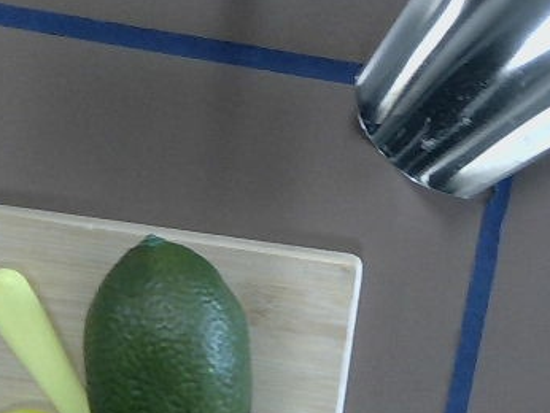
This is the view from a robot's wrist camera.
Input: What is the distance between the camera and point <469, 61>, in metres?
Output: Maybe 0.298 metres.
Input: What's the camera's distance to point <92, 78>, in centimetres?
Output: That's 33.7 centimetres.
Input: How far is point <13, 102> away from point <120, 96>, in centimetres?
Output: Approximately 5.0 centimetres.
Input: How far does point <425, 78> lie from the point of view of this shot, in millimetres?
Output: 304 millimetres or so.
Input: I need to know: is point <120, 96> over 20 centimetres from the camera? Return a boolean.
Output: True
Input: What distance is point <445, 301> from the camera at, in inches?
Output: It's 13.1 inches away.
